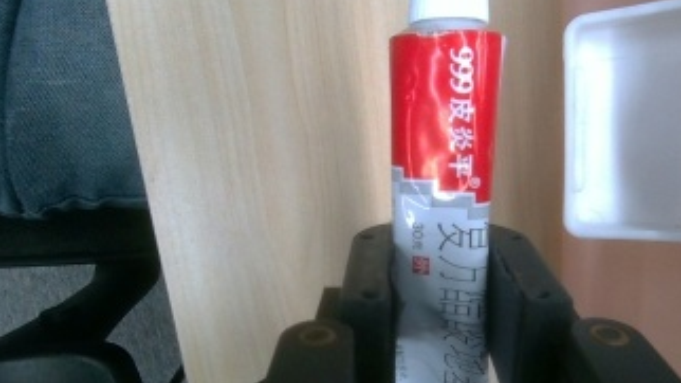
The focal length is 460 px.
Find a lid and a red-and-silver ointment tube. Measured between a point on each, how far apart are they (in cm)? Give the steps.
Lid: pixel (658, 56), depth ≈ 8.6 cm
Red-and-silver ointment tube: pixel (447, 51), depth ≈ 6.8 cm
Gap in the image plane ≈ 4.3 cm
Depth gap = 8.6 - 6.8 = 1.8 cm
Straight-line distance = sqrt(gap in the image plane^2 + depth gap^2) = sqrt(4.3^2 + 1.8^2) = 4.7 cm
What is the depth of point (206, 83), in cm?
19.2
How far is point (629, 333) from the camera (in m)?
0.070
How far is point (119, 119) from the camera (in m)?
0.259
